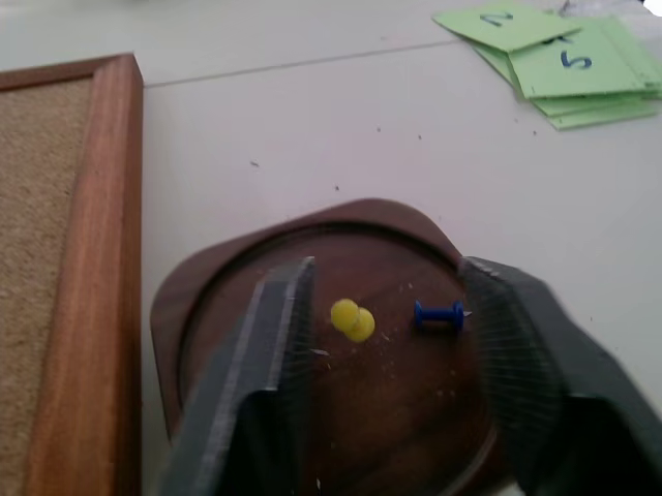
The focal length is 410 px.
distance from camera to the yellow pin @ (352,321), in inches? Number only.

3.9

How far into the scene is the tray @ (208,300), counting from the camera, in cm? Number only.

10.2

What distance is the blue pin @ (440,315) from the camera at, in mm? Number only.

102

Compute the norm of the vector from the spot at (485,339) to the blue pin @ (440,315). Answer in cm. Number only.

2.1

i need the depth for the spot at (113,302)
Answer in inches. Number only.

4.6

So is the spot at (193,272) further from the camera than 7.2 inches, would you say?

No

